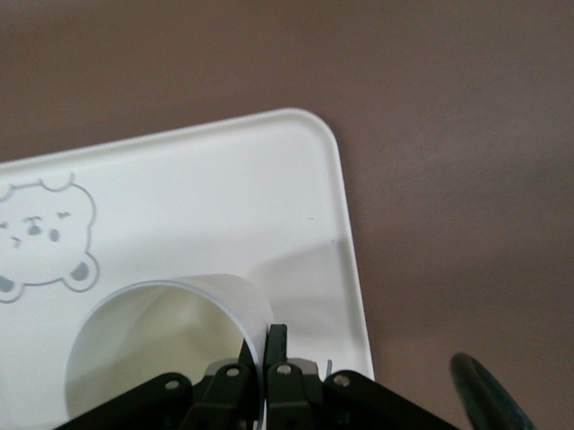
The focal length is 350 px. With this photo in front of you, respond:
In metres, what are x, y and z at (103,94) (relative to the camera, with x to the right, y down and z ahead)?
(-0.141, -0.093, 0.262)

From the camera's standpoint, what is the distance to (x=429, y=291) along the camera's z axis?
24.0 cm

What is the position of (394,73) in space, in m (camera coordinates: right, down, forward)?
(0.073, -0.099, 0.239)

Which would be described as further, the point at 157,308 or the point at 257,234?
the point at 257,234

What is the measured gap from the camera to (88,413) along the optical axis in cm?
9.7

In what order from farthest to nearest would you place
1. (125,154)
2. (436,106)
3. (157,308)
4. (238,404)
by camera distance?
1. (125,154)
2. (436,106)
3. (157,308)
4. (238,404)

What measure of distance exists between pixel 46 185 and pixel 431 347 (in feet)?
1.018

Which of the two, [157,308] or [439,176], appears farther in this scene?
[439,176]

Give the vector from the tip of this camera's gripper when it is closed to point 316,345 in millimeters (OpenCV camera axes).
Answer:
(30, 32, 83)

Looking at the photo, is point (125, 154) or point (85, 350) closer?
point (85, 350)

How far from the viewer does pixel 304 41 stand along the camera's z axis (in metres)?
0.246

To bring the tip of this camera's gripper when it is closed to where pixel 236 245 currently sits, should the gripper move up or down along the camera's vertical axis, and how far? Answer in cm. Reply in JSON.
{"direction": "up", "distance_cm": 3.9}

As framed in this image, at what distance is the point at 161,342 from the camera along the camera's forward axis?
21.2 cm

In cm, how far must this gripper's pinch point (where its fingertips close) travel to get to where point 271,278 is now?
8.7

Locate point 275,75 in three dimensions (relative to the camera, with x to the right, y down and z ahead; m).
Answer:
(-0.010, -0.101, 0.248)

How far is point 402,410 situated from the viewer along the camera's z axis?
0.310 ft

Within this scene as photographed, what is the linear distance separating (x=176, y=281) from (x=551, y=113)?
25.7 centimetres

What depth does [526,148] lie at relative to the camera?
9.11 inches

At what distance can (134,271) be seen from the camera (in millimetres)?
260

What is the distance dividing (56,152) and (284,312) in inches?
8.44

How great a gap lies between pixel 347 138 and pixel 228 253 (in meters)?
0.119

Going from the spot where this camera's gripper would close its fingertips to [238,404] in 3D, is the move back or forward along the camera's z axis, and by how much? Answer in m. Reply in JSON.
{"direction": "back", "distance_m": 0.067}

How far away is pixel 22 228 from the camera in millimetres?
269

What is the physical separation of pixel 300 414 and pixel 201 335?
157 millimetres

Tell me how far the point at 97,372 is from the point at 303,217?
151 mm

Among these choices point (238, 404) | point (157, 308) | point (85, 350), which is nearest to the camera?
point (238, 404)

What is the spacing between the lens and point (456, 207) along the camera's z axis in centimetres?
23.7
